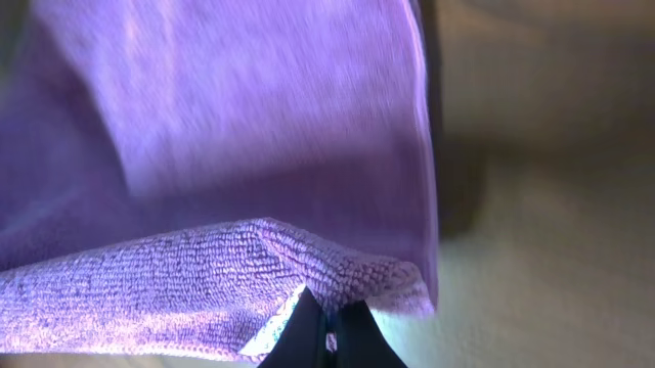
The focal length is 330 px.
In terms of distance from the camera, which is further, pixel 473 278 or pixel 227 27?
pixel 227 27

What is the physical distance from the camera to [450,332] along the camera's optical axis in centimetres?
14.6

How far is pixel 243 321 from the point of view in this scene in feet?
0.479

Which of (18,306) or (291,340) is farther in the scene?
(18,306)

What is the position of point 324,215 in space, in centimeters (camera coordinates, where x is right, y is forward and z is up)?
(0.0, 16.0, -1.6)

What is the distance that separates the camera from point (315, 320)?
0.071 metres

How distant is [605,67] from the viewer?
11.4 centimetres

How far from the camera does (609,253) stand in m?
0.120

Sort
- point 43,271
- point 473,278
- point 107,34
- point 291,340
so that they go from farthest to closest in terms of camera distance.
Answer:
1. point 107,34
2. point 43,271
3. point 473,278
4. point 291,340

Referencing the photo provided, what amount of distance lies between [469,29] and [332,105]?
0.064 m

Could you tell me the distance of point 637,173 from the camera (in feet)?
0.375

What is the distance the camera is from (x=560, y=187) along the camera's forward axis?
0.123m

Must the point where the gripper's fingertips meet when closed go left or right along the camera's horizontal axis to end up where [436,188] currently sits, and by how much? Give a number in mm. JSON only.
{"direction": "right", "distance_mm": 48}

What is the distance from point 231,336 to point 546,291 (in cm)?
13.4

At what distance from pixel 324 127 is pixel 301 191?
0.034 meters

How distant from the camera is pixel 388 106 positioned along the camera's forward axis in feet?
0.477

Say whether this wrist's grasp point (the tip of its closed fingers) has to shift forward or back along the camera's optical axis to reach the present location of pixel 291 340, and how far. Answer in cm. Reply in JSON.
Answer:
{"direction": "back", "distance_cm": 3.0}

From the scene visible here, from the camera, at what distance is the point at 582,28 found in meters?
0.115

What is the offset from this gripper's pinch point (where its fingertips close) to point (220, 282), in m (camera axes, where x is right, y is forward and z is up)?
(-0.043, 0.043, -0.007)

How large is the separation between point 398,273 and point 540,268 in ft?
0.252

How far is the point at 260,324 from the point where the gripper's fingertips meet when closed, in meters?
0.061

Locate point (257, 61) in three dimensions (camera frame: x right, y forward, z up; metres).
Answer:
(-0.034, 0.167, 0.061)

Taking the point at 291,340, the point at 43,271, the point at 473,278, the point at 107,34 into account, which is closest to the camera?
the point at 291,340

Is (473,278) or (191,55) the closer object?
(473,278)

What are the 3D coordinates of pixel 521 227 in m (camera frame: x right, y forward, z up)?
(0.078, 0.130, -0.018)

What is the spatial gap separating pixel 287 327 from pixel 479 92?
0.113 meters

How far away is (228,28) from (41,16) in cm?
14.2
